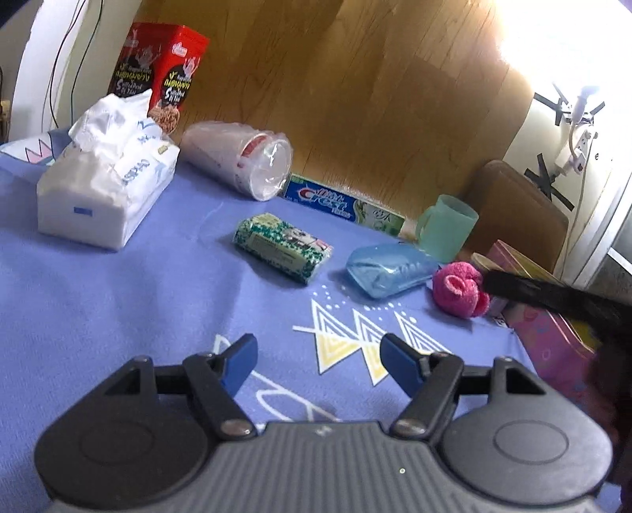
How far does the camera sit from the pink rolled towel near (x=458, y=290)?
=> 28.9 centimetres, roughly.
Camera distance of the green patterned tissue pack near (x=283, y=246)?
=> Its depth is about 23.4 centimetres.
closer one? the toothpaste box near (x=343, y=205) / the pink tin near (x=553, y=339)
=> The pink tin is nearer.
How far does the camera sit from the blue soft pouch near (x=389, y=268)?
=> Its depth is about 27.4 centimetres.
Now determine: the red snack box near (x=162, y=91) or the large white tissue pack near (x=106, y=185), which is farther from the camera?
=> I think the red snack box.
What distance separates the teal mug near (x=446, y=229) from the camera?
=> Depth: 45.8 centimetres.
